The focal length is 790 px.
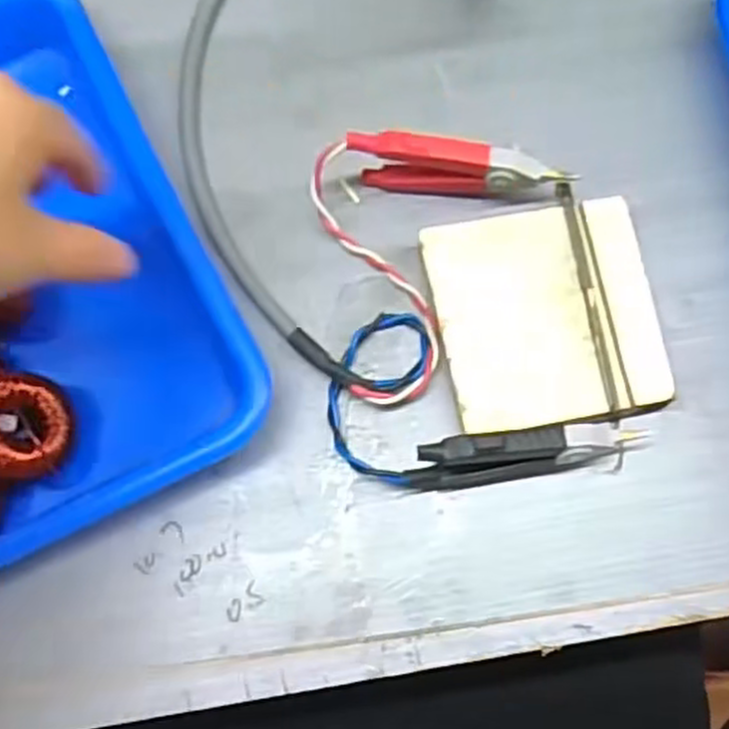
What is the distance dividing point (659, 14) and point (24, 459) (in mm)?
347

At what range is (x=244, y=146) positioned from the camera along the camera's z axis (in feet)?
1.301

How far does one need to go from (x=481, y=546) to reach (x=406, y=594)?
3.9 cm

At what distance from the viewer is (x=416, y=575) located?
0.333 metres

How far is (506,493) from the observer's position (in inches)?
13.32

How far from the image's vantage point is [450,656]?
323 millimetres

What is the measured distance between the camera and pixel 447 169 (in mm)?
356

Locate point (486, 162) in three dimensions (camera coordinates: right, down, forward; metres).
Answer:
(0.054, -0.087, 0.350)

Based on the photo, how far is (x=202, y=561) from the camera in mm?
344

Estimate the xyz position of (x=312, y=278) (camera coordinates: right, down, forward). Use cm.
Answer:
(-2.3, -3.9, 37.2)

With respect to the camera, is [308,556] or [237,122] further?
[237,122]

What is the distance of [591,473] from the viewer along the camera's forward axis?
13.33 inches

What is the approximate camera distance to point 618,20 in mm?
382

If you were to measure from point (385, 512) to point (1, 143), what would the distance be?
195mm

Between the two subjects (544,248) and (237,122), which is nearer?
(544,248)

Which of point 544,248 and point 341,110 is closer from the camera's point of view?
point 544,248

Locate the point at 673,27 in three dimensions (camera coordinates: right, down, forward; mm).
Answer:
(145, -156, 373)

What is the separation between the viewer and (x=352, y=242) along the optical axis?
1.239 ft

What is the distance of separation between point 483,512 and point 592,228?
135mm

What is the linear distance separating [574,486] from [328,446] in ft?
0.363

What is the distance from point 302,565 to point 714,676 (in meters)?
0.705
